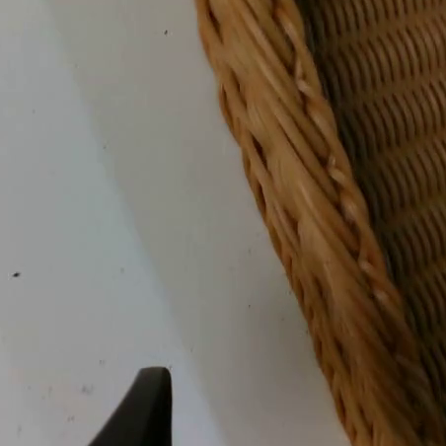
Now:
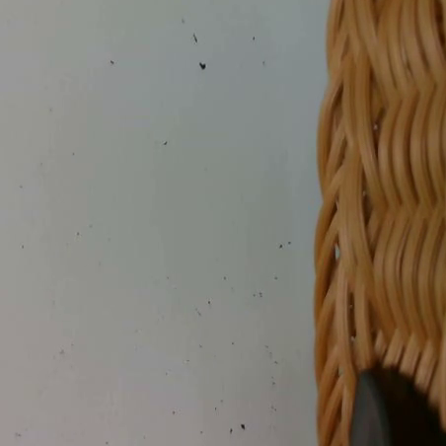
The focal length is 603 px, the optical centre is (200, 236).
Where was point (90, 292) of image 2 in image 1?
[148, 203]
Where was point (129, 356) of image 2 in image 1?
[206, 258]
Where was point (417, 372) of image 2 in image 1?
moved
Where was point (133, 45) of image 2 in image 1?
out of view
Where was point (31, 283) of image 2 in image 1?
[88, 206]
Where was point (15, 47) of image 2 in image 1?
out of view
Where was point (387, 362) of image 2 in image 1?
moved
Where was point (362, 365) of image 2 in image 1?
moved
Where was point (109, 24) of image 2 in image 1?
out of view
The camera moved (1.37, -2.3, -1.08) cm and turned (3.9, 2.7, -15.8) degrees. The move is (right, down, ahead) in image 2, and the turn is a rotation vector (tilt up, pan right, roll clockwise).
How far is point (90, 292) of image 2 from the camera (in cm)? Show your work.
Match in image 1: (148, 203)
Lens distortion: small
Without the rotation = (148, 203) rotated by (-3.9, -2.7, 15.8) degrees = (125, 227)
Disparity in y = 227 − 292 = -65 px
Pixels from centre = 227 − 236 = -9 px
Depth = (focal length × move down − pixels from centre × move ahead) ÷ disparity = (603 × (-2.3) − (-9) × (-1.08)) ÷ (-65) = (-1386.9 − 9.72) ÷ (-65) = -1396.62 ÷ (-65) = 21.5 cm
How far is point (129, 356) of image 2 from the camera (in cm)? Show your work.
Match in image 1: (206, 258)
Lens distortion: small
Without the rotation = (206, 258) rotated by (-3.9, -2.7, 15.8) degrees = (166, 296)
Disparity in y = 296 − 356 = -60 px
Pixels from centre = 296 − 236 = 60 px
Depth = (focal length × move down − pixels from centre × move ahead) ÷ disparity = (603 × (-2.3) − 60 × (-1.08)) ÷ (-60) = (-1386.9 − (-64.8)) ÷ (-60) = -1322.1 ÷ (-60) = 22.0 cm
